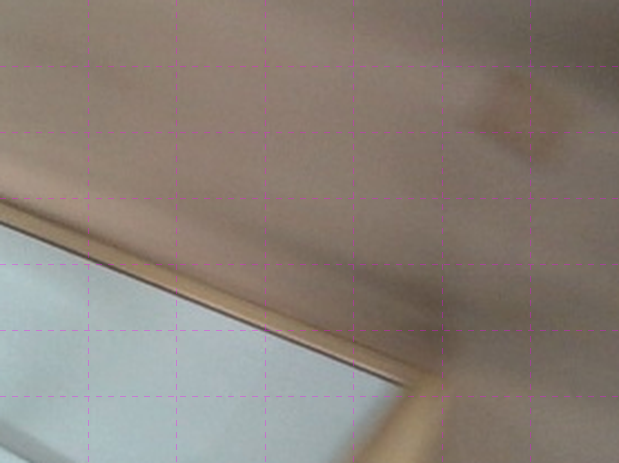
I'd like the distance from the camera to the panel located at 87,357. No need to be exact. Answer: 28 centimetres.
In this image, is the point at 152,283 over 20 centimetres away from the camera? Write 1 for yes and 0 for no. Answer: 1
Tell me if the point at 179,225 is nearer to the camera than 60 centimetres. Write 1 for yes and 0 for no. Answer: 1
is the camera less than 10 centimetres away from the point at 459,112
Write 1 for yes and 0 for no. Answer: 0
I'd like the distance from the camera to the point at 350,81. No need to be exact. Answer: 28 centimetres.
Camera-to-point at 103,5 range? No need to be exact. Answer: 32 centimetres.
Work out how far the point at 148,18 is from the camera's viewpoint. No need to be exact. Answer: 31 centimetres.
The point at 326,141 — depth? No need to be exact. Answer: 29 centimetres.
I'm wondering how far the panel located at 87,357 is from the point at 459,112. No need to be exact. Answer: 14 centimetres.
